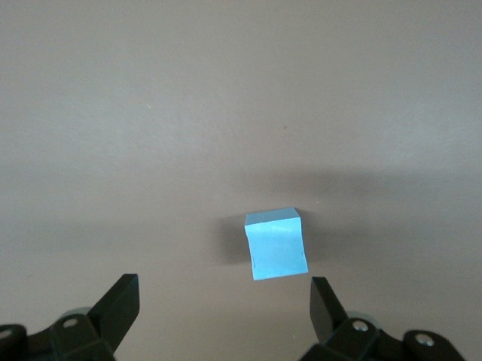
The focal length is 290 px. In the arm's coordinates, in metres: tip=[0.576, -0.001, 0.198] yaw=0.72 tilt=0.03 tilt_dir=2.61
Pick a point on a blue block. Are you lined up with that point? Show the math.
Blue block: pixel (273, 231)
Where the gripper would land: (236, 223)
Offset right in the picture ≈ 0.042 m
Offset up in the picture ≈ 0.002 m
Picture right, in the arm's axes = (cos(yaw), sin(yaw)) = (cos(0.72), sin(0.72)) = (0.752, 0.659)
Picture up, in the arm's axes = (-sin(yaw), cos(yaw)) = (-0.659, 0.752)
Move = offset right × picture right + offset up × picture up = 0.042 × (0.752, 0.659) + 0.002 × (-0.659, 0.752) = (0.030, 0.029) m
Target = tip + move = (0.576, -0.001) + (0.030, 0.029) = (0.606, 0.028) m
Length of the move = √(0.030² + 0.029²) = 0.042 m
Lined up (within 0.02 m)? 0.042 ≥ 0.02, so no
